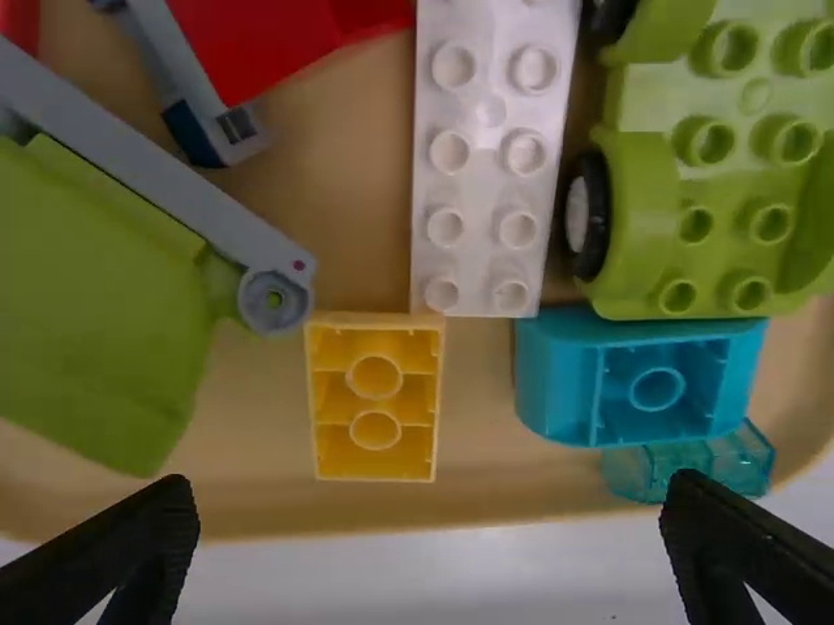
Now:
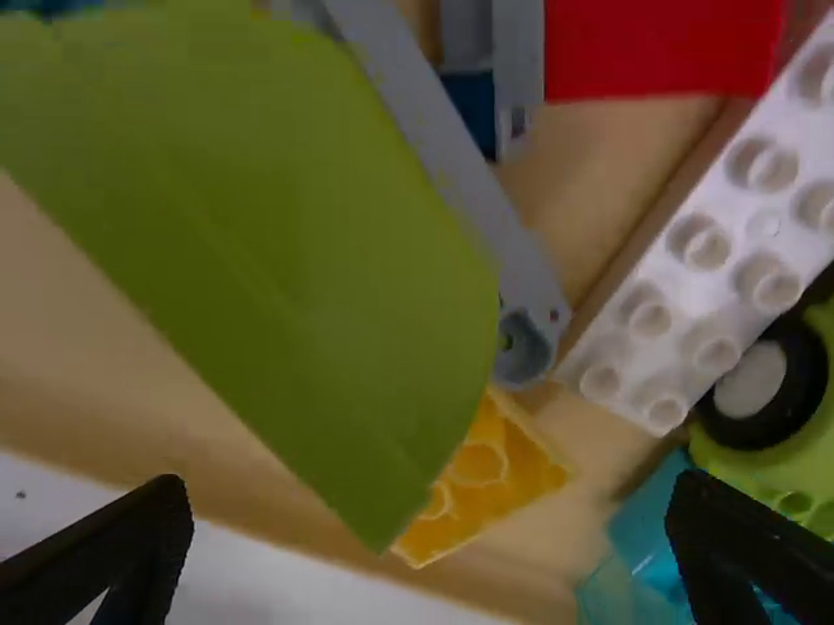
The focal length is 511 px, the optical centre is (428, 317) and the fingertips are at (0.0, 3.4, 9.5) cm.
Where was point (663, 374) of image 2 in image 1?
[491, 265]
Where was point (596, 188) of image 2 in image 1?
[358, 147]
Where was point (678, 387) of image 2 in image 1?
[510, 270]
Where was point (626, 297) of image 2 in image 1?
[420, 217]
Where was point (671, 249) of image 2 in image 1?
[427, 163]
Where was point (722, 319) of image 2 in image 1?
[507, 195]
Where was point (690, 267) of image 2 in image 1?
[447, 171]
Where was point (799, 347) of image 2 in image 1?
[588, 170]
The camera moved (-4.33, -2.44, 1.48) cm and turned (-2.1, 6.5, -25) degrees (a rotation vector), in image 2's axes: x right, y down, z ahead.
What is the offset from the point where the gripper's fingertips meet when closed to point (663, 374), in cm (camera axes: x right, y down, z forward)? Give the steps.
Same point in image 1: (491, 265)
Lens distortion: small
Corrected for the turn = (491, 265) rotated by (2.1, -6.5, 25) degrees = (455, 266)
Shift in x = 455 - 663 = -208 px
Pixels from centre = 455 - 428 = 27 px
Depth = (focal length × move right - pixels from centre × move ahead) / shift = (511 × (-4.33) - 27 × 1.48) / (-208) = (-2212.63 - 39.96) / (-208) = -2252.59 / (-208) = 10.8 cm
Right of the camera = (x - centre x) × depth / focal length = (663 - 428) × 10.8 / 511 = 5.0 cm
Down from the camera = (y - centre y) × depth / focal length = (374 - 317) × 10.8 / 511 = 1.2 cm
From the fingertips = (right, down, depth) - fingertips = (5.0, 1.2, 10.8) - (0.0, 3.4, 9.5) = (5.0, -2.2, 1.3) cm
Between the fingers? no
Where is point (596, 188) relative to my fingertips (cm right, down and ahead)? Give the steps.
Same point in image 1: (358, 147)
Lens distortion: small
Corrected for the turn = (358, 147) rotated by (2.1, -6.5, 25) degrees = (384, 97)
Shift in x = 384 - 596 = -212 px
Pixels from centre = 384 - 428 = -44 px
Depth = (focal length × move right - pixels from centre × move ahead) / shift = (511 × (-4.33) - (-44) × 1.48) / (-212) = (-2212.63 - (-65.12)) / (-212) = -2147.51 / (-212) = 10.1 cm
Right of the camera = (x - centre x) × depth / focal length = (596 - 428) × 10.1 / 511 = 3.3 cm
Down from the camera = (y - centre y) × depth / focal length = (188 - 317) × 10.1 / 511 = -2.5 cm
From the fingertips = (right, down, depth) - fingertips = (3.3, -2.5, 10.1) - (0.0, 3.4, 9.5) = (3.3, -5.9, 0.6) cm
Between the fingers? no
